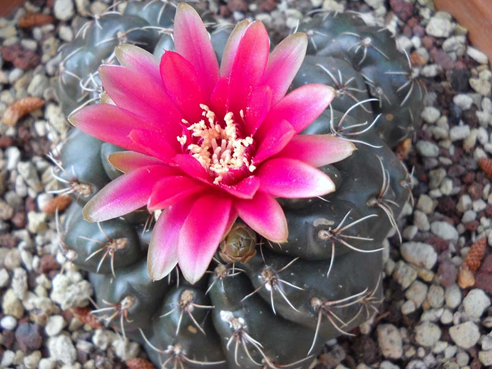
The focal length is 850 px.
To grasp the flower center at x=217, y=144, the gripper must open about 1.3 centimetres.
Of the two, the light gray stone at x=390, y=341 and the magenta petal at x=196, y=45, the farther is the light gray stone.
The pebble at x=71, y=290 lies at roughly 16.5 centimetres from the camera.
Between the magenta petal at x=196, y=45 and the pebble at x=71, y=290, the distance is 6.2 centimetres.
Along the camera's viewing axis, the flower center at x=217, y=144 is 12.9 centimetres out.
